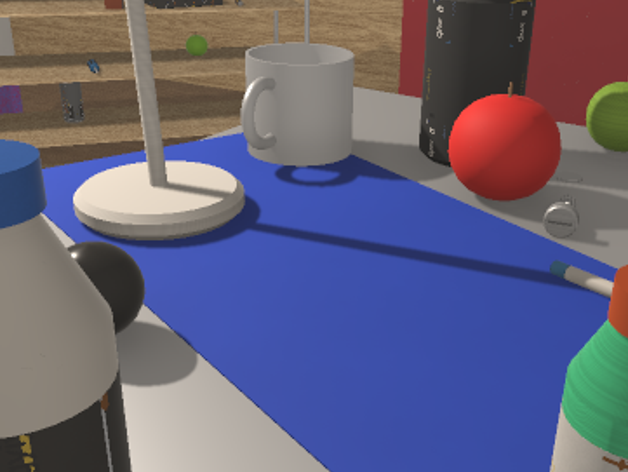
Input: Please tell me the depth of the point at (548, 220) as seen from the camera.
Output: 540 millimetres.
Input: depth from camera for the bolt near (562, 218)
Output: 533 millimetres.
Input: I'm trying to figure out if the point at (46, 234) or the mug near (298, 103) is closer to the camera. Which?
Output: The point at (46, 234).
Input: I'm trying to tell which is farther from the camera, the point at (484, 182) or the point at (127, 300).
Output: The point at (484, 182).
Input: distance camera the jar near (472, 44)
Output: 621 millimetres.
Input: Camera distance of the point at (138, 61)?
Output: 548 millimetres.
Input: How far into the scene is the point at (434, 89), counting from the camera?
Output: 654 millimetres.
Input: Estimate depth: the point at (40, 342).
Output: 200 millimetres.
